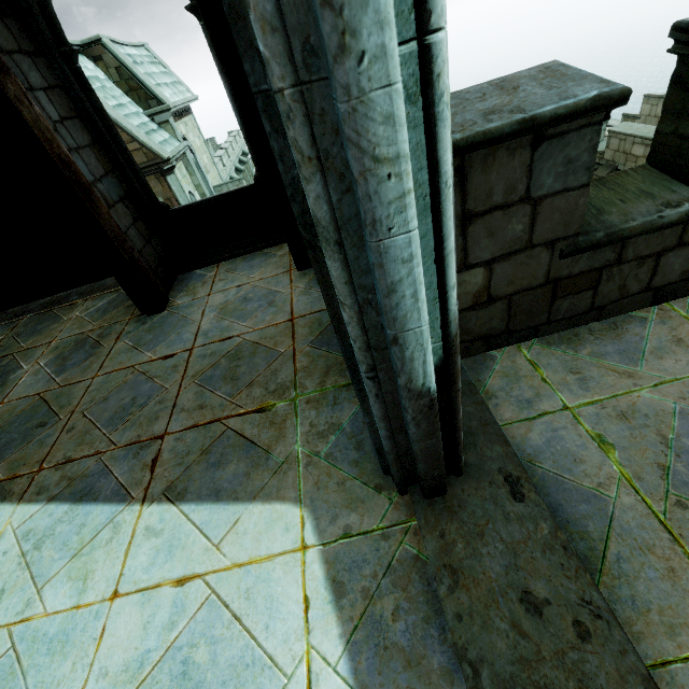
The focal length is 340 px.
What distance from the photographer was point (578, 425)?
218cm

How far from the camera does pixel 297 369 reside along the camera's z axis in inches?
127

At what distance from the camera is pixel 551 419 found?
7.41 feet

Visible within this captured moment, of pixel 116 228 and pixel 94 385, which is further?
pixel 116 228

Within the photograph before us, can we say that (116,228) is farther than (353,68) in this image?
Yes

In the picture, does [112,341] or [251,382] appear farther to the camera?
[112,341]

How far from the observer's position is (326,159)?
3.04 feet

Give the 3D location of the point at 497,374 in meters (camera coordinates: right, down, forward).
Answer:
(1.17, 0.23, 2.63)

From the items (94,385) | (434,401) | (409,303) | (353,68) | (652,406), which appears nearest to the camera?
(353,68)

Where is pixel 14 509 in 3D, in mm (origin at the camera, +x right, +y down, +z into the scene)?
(-2686, 1345, 2805)

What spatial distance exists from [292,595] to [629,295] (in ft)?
10.3

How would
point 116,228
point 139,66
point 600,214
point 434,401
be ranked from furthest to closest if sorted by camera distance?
point 139,66 → point 116,228 → point 600,214 → point 434,401

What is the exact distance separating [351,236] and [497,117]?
139 centimetres

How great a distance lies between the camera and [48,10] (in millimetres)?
3873

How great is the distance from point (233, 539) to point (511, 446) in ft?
6.07

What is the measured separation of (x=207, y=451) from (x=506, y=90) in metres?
3.20

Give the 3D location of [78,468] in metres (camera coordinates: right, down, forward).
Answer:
(-2.30, 1.07, 2.97)

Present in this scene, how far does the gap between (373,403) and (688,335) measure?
254 cm

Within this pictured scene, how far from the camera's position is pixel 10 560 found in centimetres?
246

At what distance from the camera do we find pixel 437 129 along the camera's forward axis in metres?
0.90

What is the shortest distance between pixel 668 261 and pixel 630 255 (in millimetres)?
347

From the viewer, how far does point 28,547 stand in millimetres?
2506

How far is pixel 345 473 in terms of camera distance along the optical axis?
2.33 meters
